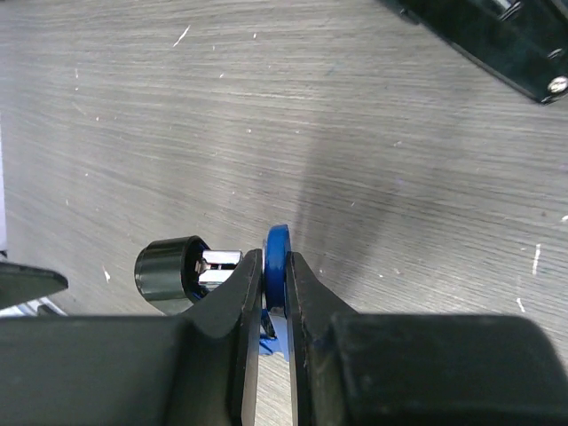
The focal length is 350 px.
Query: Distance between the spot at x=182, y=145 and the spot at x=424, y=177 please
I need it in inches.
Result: about 8 inches
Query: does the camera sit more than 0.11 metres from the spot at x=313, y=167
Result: yes
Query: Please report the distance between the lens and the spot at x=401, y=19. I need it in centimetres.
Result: about 20 centimetres
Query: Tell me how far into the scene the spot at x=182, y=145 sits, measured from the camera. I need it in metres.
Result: about 0.32 metres
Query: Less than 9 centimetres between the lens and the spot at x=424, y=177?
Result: no
